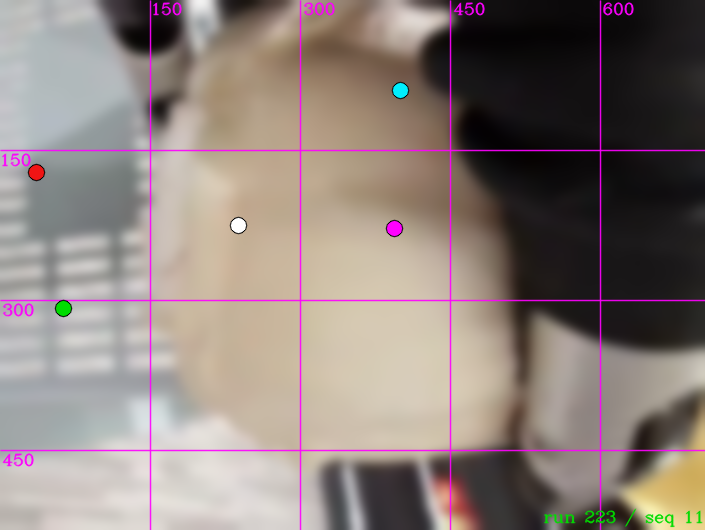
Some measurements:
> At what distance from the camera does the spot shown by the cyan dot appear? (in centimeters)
7.8 centimeters
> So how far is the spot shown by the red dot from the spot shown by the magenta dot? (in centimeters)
27.6 centimeters
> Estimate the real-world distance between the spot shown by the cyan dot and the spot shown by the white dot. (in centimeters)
3.3 centimeters
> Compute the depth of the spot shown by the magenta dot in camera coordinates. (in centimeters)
7.9 centimeters
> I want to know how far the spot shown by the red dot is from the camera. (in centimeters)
27.9 centimeters
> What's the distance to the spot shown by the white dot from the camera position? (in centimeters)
8.4 centimeters
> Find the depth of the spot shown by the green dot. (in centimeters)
27.0 centimeters
